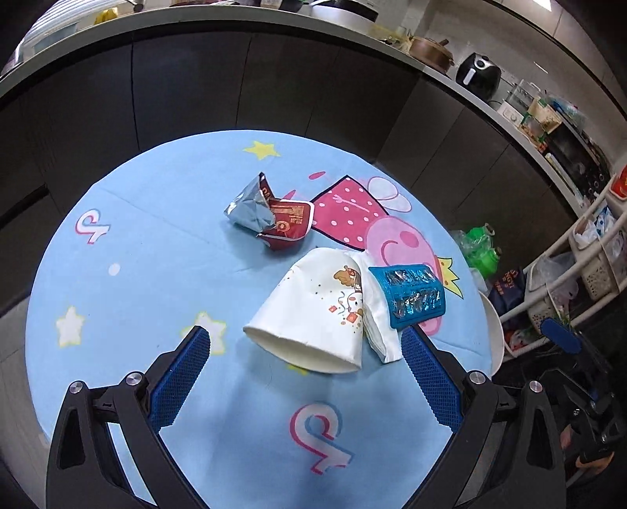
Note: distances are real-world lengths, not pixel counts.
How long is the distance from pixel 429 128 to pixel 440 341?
1319 mm

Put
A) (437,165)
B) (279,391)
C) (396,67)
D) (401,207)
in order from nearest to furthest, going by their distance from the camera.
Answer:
(279,391)
(401,207)
(396,67)
(437,165)

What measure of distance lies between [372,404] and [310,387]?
0.057m

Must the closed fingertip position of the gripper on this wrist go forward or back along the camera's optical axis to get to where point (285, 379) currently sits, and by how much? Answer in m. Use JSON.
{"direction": "forward", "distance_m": 0.037}

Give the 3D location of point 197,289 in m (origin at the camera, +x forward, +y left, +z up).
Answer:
(0.187, 0.093, -0.022)

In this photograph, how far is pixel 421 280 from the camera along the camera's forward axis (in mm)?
238

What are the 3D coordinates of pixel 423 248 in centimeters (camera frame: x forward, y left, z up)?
(29.0, -15.2, 1.9)

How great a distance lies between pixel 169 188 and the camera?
9.24 inches

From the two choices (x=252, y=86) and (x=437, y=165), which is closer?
(x=252, y=86)

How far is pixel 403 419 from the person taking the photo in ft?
0.548

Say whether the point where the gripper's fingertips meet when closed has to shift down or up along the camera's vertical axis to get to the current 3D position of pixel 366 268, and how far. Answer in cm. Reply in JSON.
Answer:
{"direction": "up", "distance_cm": 2.9}

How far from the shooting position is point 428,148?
1.147 metres

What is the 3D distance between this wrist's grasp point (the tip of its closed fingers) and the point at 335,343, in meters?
0.025

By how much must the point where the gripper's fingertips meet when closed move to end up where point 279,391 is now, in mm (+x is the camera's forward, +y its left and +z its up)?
(31, 21, -61)

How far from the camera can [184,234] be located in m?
0.210

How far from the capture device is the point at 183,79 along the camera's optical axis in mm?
443

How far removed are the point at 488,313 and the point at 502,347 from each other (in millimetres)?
88

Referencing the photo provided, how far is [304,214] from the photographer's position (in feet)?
0.797

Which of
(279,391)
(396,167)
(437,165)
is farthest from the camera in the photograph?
(396,167)

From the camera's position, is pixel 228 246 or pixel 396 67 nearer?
pixel 228 246

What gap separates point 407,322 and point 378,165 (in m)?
1.521

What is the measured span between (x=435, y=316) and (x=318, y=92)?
2.973 feet

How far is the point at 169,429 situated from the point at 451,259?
1.204 feet

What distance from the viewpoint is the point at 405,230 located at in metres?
0.296

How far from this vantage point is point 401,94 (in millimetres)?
1019

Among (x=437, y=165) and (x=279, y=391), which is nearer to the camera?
(x=279, y=391)

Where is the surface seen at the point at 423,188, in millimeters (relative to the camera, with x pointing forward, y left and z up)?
(1302, -703, 460)
